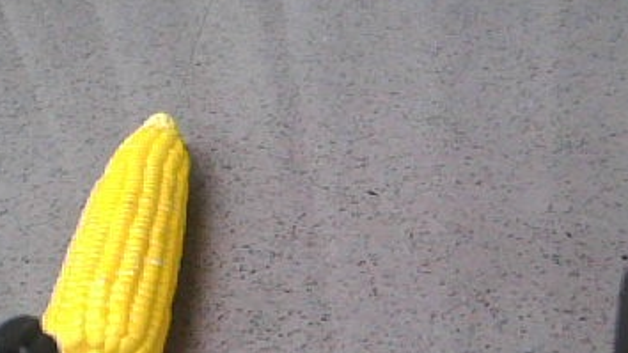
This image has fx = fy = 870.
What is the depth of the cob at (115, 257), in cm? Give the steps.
Real span: about 4.8 cm
Endpoints: (71, 241), (176, 279)
Span in pixels = sqrt((176 - 71)^2 + (279 - 241)^2) = 112 px
Depth = focal length * real span / span in pixels = 870 * 4.8 / 112 = 37.3 cm
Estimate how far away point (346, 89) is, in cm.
53.2
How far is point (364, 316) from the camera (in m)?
0.379
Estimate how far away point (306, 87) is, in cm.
54.0
